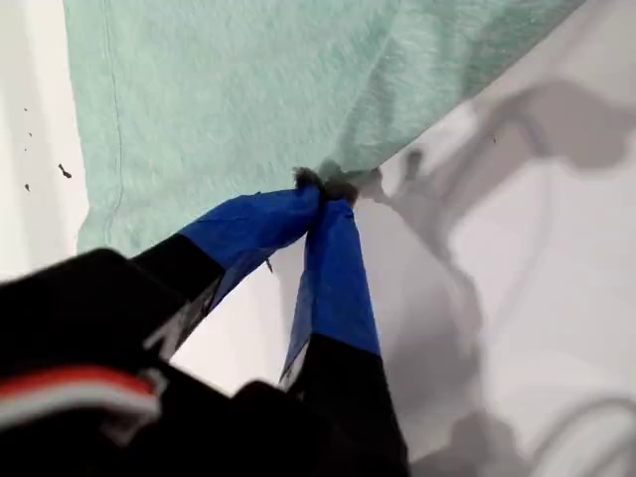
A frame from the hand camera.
**Let me know the depth of the surface at column 331, row 93.
A. 320 mm B. 183 mm**
B

**For my depth test, please say which of the surface at column 122, row 94 and the surface at column 631, row 410 is the farther object.
A. the surface at column 122, row 94 B. the surface at column 631, row 410**
A

**From the camera, how far is the surface at column 626, row 81?
A. 146 mm B. 73 mm**
A

**Where along the depth axis is the surface at column 102, row 242, counting from the camera?
A. 258 mm B. 388 mm C. 114 mm D. 172 mm**
A

**Next, the distance between the surface at column 102, row 242 and the surface at column 626, row 81.
A. 238 mm B. 153 mm**
A

**Checking: how far is the surface at column 86, row 134 from my camera right now?
A. 494 mm B. 128 mm C. 973 mm D. 251 mm**
D

**What's the 3D distance the surface at column 86, row 134 to the surface at column 609, row 73?
A. 230 mm B. 374 mm**
A

